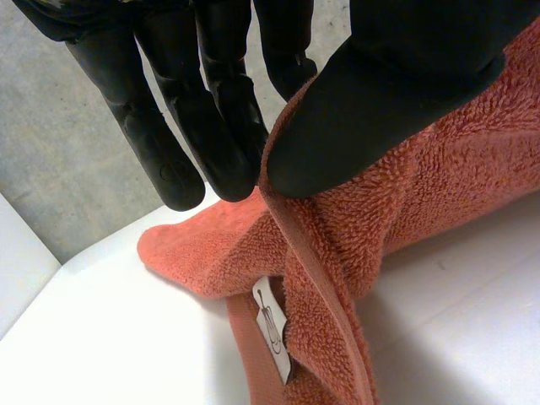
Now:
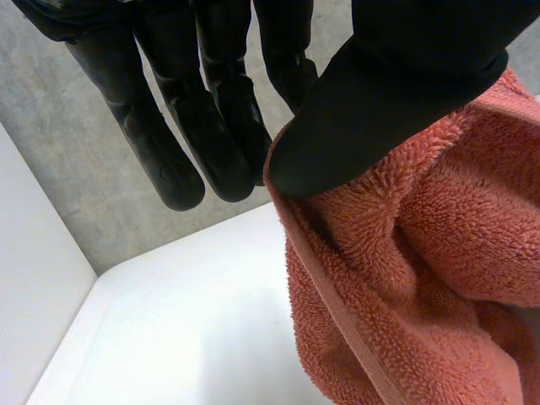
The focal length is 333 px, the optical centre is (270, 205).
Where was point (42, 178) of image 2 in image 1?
out of view
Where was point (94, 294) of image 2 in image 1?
[54, 281]
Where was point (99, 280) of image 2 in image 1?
[62, 268]
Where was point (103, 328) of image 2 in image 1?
[54, 308]
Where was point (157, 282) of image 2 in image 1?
[120, 253]
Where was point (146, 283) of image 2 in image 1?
[109, 258]
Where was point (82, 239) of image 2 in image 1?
[38, 225]
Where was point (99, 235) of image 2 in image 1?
[58, 219]
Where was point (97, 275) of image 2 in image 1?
[60, 264]
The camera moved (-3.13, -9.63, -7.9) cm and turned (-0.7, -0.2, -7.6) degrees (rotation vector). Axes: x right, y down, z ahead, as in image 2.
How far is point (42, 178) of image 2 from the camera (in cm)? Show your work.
Same point in image 1: out of view, so can't triangulate
Depth by eye ≈ 62.9 cm
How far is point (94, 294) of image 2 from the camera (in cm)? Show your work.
Same point in image 1: (54, 281)
Lens distortion: small
Corrected for the turn = (54, 281) rotated by (0.7, 0.2, 7.6) degrees = (48, 248)
Disparity in x = 48 − 94 = -46 px
Pixels from centre = 48 − 270 = -222 px
Depth = (focal length × move right − pixels from centre × move ahead) / disparity = (333 × (-3.13) − (-222) × (-7.9)) / (-46) = (-1042.29 − 1753.8) / (-46) = -2796.09 / (-46) = 60.8 cm
